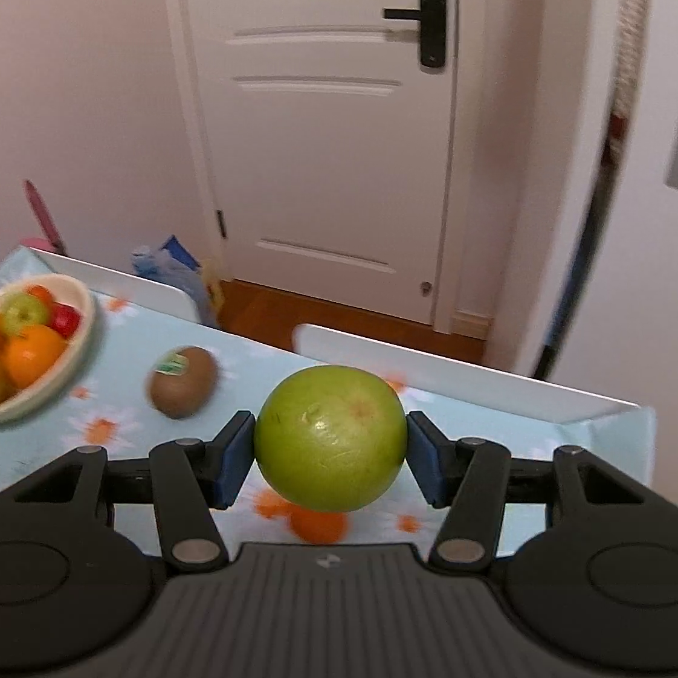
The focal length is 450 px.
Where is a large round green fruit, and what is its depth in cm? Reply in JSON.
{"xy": [332, 428], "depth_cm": 11.8}
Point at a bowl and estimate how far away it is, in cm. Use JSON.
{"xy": [66, 289], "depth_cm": 42.9}
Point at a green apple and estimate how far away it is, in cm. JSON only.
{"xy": [23, 309], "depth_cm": 36.6}
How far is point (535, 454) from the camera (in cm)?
29.1
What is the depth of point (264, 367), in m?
0.370
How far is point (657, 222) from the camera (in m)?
0.253
